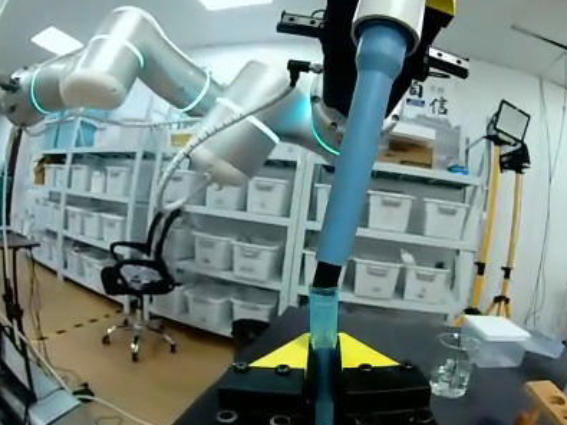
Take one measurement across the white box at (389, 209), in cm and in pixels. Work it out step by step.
Real span ≈ 22.9 cm
Opposite edges: (387, 230), (391, 193)
Span in the image = √((391 - 387)² + (230 - 193)²) = 37 px
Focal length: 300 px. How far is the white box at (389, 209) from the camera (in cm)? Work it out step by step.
Distance from the camera = focal length · real span / span in the image = 300 · 22.9 / 37 = 185.7 cm
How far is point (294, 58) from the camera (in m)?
2.45
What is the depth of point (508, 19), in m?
1.56
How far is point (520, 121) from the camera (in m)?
1.53
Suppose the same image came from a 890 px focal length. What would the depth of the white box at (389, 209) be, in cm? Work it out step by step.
Distance from the camera = focal length · real span / span in the image = 890 · 22.9 / 37 = 550.8 cm
